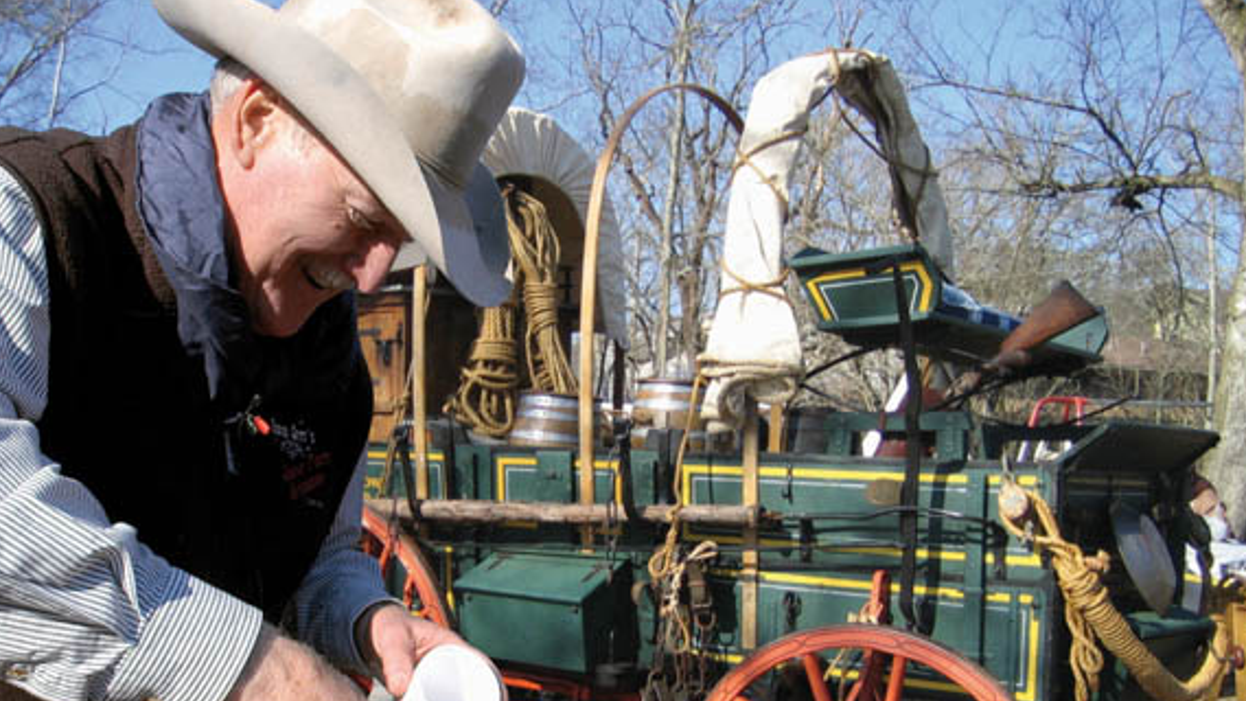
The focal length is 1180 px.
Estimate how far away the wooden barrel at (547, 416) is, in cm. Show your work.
Edge pixels: (513, 420), (578, 420)
Actual span ≈ 31.3 cm
Span in pixels = 578 - 513 = 65 px
Depth = focal length · actual span / span in pixels = 1180 · 31.3 / 65 = 568.2 cm
